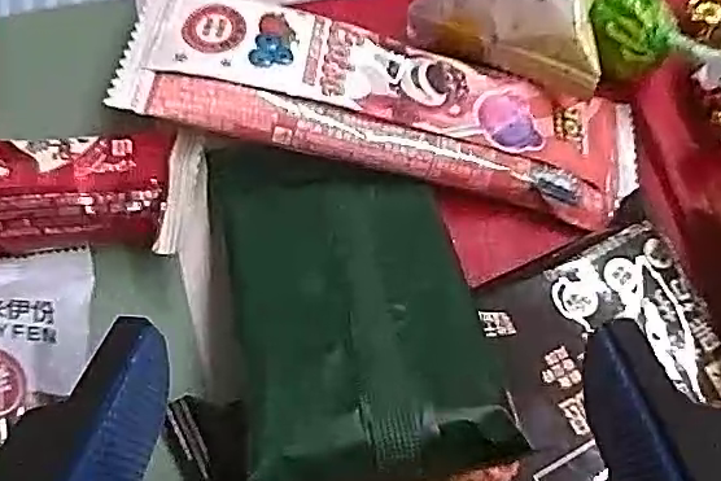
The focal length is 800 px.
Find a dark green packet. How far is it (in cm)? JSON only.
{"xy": [374, 379], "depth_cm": 13.6}
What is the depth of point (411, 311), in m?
0.149
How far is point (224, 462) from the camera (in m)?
0.142
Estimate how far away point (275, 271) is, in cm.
15.3
